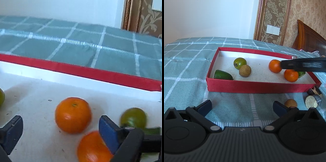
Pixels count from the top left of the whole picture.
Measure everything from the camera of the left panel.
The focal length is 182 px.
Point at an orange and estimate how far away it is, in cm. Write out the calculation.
Pixel: (73, 115)
Endpoints: (54, 115), (91, 115)
Size in the image = 91 - 54 = 37 px
Real size ≈ 4.2 cm
Depth = focal length × real size / size in the image = 182 × 4.2 / 37 = 20.7 cm
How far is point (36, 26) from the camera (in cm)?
52.7
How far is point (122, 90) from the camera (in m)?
0.262
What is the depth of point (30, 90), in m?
0.269
